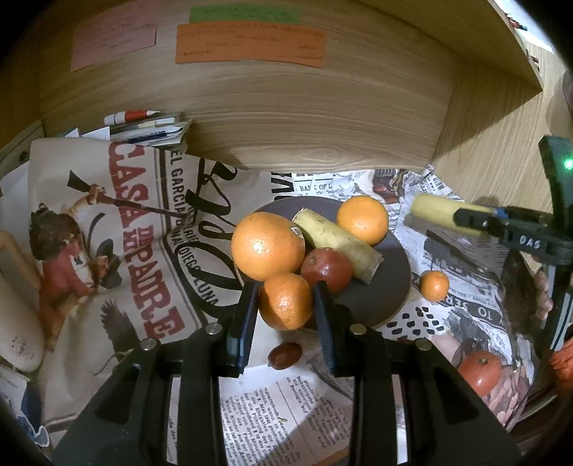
In this image, the depth of point [369, 120] is roughly 33.3 cm.
Between point [121, 203] and point [317, 148], the lens is nearest to point [121, 203].
Of point [374, 283] and point [217, 131], the camera is farther from point [217, 131].
